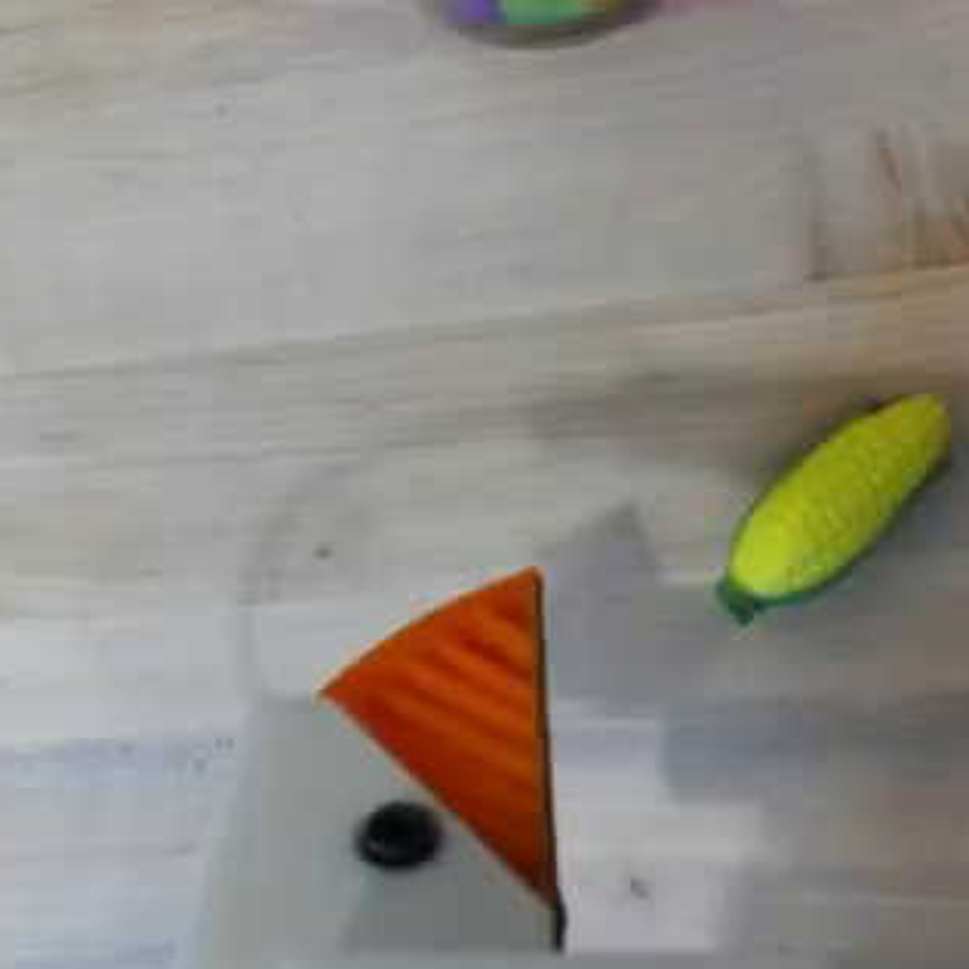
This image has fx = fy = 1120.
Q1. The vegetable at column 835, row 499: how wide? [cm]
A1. 3.5 cm

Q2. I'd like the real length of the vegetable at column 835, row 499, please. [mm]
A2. 92 mm

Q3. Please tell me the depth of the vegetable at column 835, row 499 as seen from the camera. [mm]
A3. 343 mm

